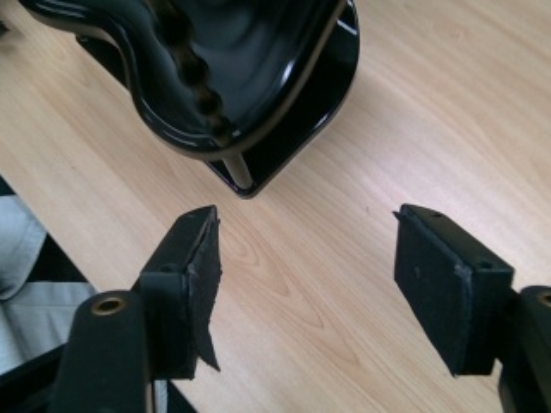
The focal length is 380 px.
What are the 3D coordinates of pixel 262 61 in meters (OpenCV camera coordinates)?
(-0.008, -0.095, 0.244)

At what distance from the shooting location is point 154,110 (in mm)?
261

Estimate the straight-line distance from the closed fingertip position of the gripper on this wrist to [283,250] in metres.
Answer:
0.219

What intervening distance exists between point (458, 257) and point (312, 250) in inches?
10.03

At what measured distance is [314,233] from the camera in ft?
1.084

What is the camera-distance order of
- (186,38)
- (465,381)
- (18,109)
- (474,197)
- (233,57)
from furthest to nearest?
(18,109), (474,197), (465,381), (233,57), (186,38)

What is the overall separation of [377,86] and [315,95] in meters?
0.063

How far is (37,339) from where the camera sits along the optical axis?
34.3 cm

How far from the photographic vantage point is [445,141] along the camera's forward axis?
341 mm

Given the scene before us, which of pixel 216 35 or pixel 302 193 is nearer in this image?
pixel 216 35

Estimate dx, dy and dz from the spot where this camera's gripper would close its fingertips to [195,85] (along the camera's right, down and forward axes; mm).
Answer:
(-52, -70, 84)

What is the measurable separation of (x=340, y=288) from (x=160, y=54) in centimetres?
23.1

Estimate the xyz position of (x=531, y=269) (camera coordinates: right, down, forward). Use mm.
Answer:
(212, 52, 306)

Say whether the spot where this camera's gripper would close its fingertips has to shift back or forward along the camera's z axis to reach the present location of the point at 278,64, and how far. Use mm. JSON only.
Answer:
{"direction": "forward", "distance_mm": 123}

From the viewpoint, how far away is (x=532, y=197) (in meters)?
0.321

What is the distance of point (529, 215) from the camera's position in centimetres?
31.7

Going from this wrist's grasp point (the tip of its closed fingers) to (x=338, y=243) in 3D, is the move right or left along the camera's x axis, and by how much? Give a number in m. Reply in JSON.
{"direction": "right", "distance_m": 0.045}

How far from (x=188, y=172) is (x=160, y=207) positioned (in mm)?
41

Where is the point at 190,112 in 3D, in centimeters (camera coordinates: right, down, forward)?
(-5.9, -6.5, 25.9)

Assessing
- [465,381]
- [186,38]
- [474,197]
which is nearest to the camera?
[186,38]

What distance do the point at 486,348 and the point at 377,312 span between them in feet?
0.812

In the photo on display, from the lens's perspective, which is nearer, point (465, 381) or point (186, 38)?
point (186, 38)

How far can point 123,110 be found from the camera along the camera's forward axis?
14.99 inches

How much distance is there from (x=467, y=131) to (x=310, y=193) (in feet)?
0.511

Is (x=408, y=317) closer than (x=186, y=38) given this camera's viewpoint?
No

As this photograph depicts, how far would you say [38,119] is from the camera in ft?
1.271

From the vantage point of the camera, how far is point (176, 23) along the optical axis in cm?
17.3
